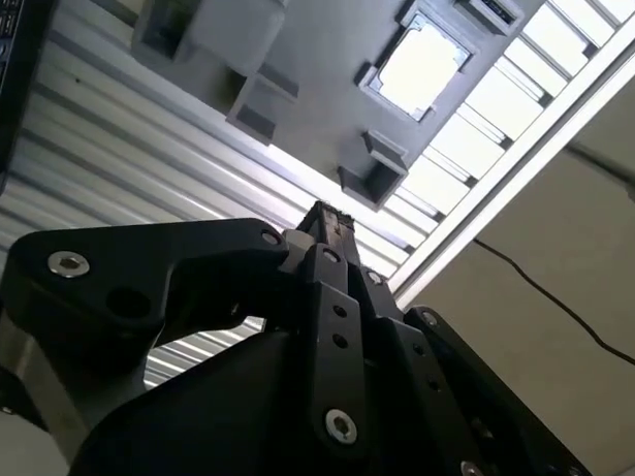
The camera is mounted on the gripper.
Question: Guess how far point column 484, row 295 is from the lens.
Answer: Looking through the camera, point column 484, row 295 is about 143.5 cm away.

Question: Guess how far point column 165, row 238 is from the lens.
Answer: Looking through the camera, point column 165, row 238 is about 8.9 cm away.

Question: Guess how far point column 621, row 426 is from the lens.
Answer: Looking through the camera, point column 621, row 426 is about 189.8 cm away.

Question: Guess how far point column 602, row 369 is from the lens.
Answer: Looking through the camera, point column 602, row 369 is about 166.0 cm away.

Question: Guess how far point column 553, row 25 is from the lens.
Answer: Looking through the camera, point column 553, row 25 is about 28.2 cm away.

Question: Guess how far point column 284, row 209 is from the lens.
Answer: Looking through the camera, point column 284, row 209 is about 35.0 cm away.

